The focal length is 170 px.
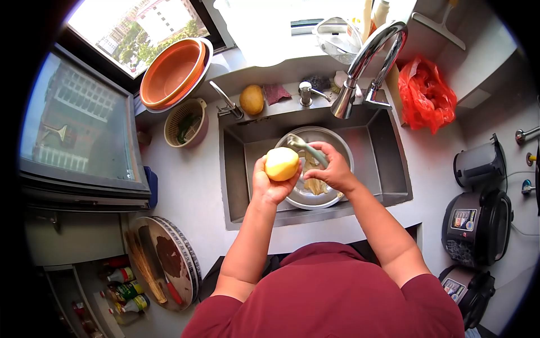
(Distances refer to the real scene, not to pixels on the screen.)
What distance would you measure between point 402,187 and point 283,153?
475mm

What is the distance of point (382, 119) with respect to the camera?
0.597m

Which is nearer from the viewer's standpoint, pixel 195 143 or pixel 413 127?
pixel 413 127

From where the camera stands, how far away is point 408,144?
0.524 m

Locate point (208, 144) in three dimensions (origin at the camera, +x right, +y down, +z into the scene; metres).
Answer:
(-0.289, -0.121, 0.607)

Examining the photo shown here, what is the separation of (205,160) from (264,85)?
1.169 ft

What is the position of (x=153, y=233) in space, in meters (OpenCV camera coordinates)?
(-0.511, 0.218, 0.503)

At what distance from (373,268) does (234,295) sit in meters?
0.251

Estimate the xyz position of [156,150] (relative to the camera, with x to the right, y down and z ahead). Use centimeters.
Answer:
(-59.0, -11.8, 63.3)

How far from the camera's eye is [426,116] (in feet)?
1.175

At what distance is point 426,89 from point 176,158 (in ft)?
3.237

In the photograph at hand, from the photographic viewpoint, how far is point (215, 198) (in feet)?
1.908

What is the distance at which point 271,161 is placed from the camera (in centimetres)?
39.1

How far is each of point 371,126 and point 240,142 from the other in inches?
24.08

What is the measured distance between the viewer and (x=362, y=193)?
0.342 meters

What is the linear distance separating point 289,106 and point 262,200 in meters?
0.394

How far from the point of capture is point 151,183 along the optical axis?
1.842ft

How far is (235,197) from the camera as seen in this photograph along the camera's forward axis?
619 mm

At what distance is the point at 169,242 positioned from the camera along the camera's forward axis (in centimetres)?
48.8
